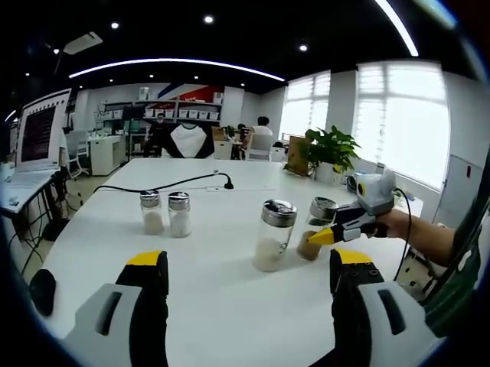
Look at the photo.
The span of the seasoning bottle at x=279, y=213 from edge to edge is 4.7 cm.
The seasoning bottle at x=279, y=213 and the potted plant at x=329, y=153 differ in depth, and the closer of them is the seasoning bottle.
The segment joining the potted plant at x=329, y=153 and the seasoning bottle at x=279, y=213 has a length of 81.3 cm.
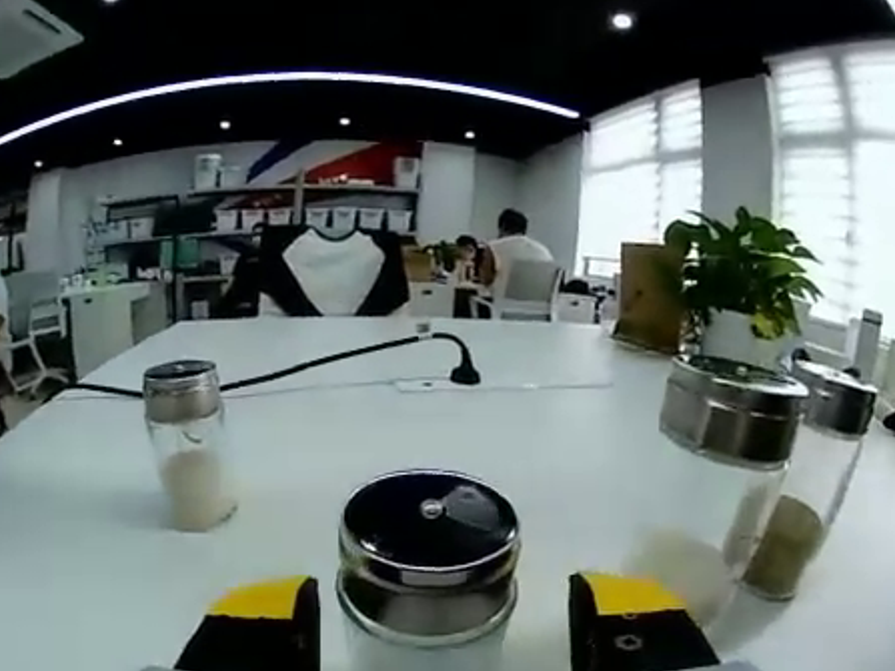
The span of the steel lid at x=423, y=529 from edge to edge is 3.9 cm.
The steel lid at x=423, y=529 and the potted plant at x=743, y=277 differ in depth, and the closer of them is the steel lid.
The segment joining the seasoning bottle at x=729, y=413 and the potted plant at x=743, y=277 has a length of 81.3 cm.
